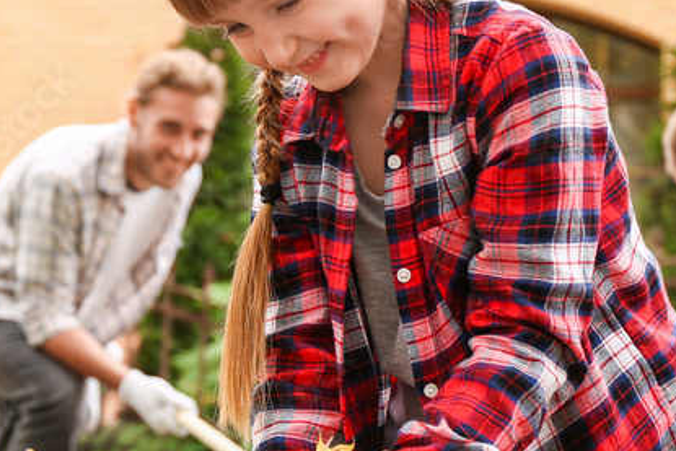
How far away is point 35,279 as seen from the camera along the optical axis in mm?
4450

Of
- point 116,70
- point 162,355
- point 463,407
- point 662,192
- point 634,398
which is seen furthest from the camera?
point 116,70

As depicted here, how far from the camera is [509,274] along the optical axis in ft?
5.31

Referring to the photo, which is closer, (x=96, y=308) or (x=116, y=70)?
(x=96, y=308)

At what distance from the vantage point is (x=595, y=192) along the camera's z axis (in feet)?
5.55

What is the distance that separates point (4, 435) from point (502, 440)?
3.47 meters

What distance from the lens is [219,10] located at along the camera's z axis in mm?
1673

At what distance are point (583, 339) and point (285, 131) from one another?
1.77 ft

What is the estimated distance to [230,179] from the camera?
7.12 metres

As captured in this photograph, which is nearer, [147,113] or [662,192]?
[147,113]

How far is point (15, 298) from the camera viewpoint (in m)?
4.60

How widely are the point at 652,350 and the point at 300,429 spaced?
1.60 ft

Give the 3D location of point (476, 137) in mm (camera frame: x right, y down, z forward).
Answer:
(180, -114, 1769)

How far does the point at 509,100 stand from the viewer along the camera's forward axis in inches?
67.7

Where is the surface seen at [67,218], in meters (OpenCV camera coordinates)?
(-0.88, -0.02, 4.44)

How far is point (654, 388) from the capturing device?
182 centimetres

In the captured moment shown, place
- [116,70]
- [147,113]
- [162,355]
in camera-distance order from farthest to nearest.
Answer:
[116,70] > [162,355] > [147,113]

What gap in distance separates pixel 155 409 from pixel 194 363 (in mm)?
1795

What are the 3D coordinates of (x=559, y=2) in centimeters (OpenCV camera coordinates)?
(134, -135, 826)

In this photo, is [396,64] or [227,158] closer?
[396,64]

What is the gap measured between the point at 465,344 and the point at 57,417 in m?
2.91

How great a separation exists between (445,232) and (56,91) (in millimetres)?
7130

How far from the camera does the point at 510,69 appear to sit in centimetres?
173
